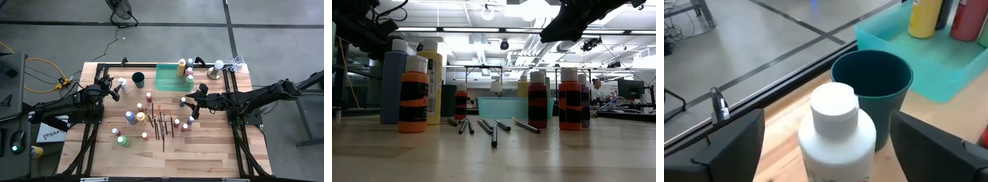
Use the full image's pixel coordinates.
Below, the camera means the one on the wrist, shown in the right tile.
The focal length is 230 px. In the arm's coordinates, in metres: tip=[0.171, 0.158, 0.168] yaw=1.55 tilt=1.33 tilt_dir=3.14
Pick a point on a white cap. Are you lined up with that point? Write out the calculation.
White cap: pixel (835, 108)
Spot straight below the gripper: (830, 165)
Offset right in the image ≈ 0.005 m
Offset up in the image ≈ 0.011 m
Image right, in the arm's axes = (cos(yaw), sin(yaw)) = (cos(1.55), sin(1.55)) = (0.021, 1.000)
Image up, in the arm's axes = (-sin(yaw), cos(yaw)) = (-1.000, 0.021)
Move = offset right × image right + offset up × image up = 0.005 × (0.021, 1.000) + 0.011 × (-1.000, 0.021) = (-0.011, 0.005) m
Target = tip + move = (0.171, 0.158) + (-0.011, 0.005) = (0.160, 0.163) m
Distance to move = √((-0.011)² + 0.005²) = 0.012 m
Lined up (within 0.02 m)? 0.012 < 0.02, so yes
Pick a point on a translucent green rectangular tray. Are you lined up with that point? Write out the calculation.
Translucent green rectangular tray: pixel (945, 69)
Spot straight below the gripper: (830, 165)
Offset right in the image ≈ 0.157 m
Offset up in the image ≈ 0.162 m
Image right, in the arm's axes = (cos(yaw), sin(yaw)) = (cos(1.55), sin(1.55)) = (0.021, 1.000)
Image up, in the arm's axes = (-sin(yaw), cos(yaw)) = (-1.000, 0.021)
Move = offset right × image right + offset up × image up = 0.157 × (0.021, 1.000) + 0.162 × (-1.000, 0.021) = (-0.159, 0.160) m
Target = tip + move = (0.171, 0.158) + (-0.159, 0.160) = (0.012, 0.318) m
Distance to move = √((-0.159)² + 0.160²) = 0.226 m
Lined up (within 0.02 m)? 0.226 ≥ 0.02, so no
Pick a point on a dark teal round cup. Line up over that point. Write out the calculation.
Dark teal round cup: pixel (872, 91)
Spot straight below the gripper: (830, 165)
Offset right in the image ≈ 0.063 m
Offset up in the image ≈ 0.146 m
Image right, in the arm's axes = (cos(yaw), sin(yaw)) = (cos(1.55), sin(1.55)) = (0.021, 1.000)
Image up, in the arm's axes = (-sin(yaw), cos(yaw)) = (-1.000, 0.021)
Move = offset right × image right + offset up × image up = 0.063 × (0.021, 1.000) + 0.146 × (-1.000, 0.021) = (-0.145, 0.066) m
Target = tip + move = (0.171, 0.158) + (-0.145, 0.066) = (0.026, 0.224) m
Distance to move = √((-0.145)² + 0.066²) = 0.159 m
Lined up before the move (within 0.02 m)? 0.159 ≥ 0.02, so no
